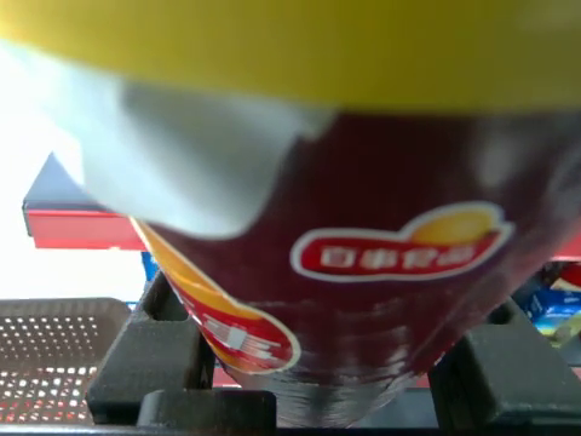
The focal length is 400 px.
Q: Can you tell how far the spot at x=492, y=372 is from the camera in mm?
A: It's roughly 73 millimeters from the lens.
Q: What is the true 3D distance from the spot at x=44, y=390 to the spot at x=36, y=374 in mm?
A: Straight line: 18 millimeters.
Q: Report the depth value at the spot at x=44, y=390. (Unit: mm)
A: The camera is 379 millimeters from the spot at x=44, y=390.
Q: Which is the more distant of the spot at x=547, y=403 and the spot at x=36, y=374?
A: The spot at x=36, y=374 sits farther back.
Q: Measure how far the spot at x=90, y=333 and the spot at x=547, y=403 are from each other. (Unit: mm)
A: Just about 400 millimeters.
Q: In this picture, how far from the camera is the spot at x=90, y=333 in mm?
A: About 378 millimeters.
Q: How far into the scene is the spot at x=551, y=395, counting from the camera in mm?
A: The camera is 69 millimeters from the spot at x=551, y=395.
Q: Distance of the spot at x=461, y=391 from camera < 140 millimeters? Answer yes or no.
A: Yes.
